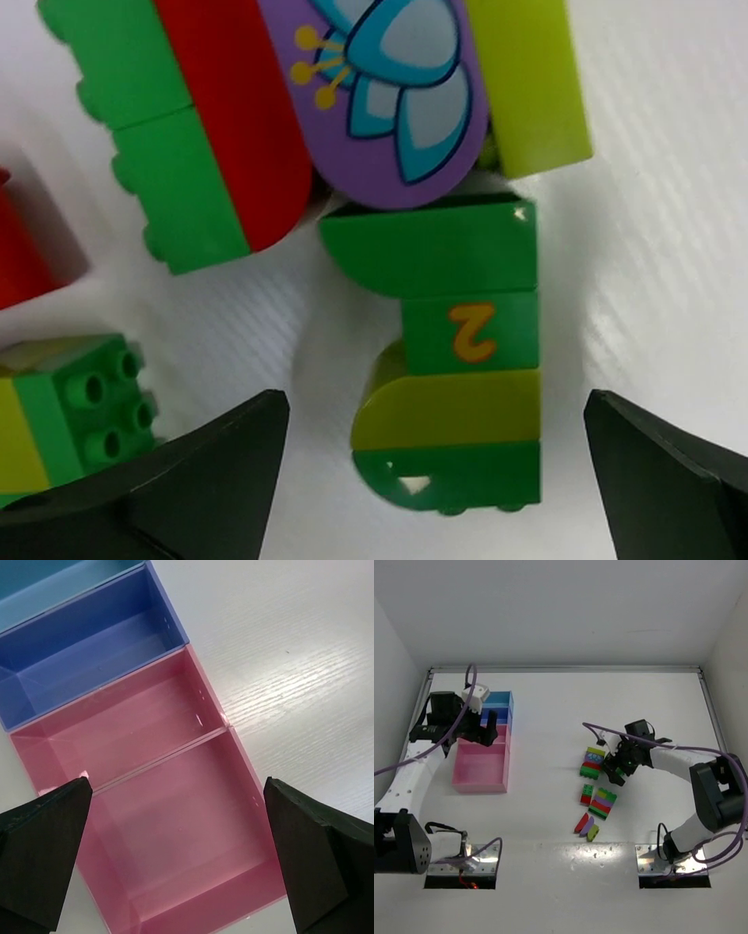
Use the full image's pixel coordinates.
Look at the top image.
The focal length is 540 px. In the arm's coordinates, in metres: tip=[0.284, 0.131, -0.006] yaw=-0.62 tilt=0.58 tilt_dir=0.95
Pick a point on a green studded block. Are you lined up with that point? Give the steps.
Green studded block: at (74, 402)
Going straight down, the gripper lands at: (434, 405)
Error right in the picture: about -0.088 m
Error up in the picture: about 0.008 m
Picture right, in the arm's axes = (cos(yaw), sin(yaw)) = (cos(-0.62), sin(-0.62)) = (0.814, -0.581)
Picture up, in the arm's axes = (-sin(yaw), cos(yaw)) = (0.581, 0.814)
Move = error right * picture right + error up * picture up = -0.088 * (0.814, -0.581) + 0.008 * (0.581, 0.814) = (-0.067, 0.058) m
Goal = tip + move = (0.284, 0.131) + (-0.067, 0.058) = (0.217, 0.189) m
Length of the move = sqrt((-0.067)^2 + 0.058^2) = 0.089 m
Lined up (within 0.02 m)? 0.089 >= 0.02, so no
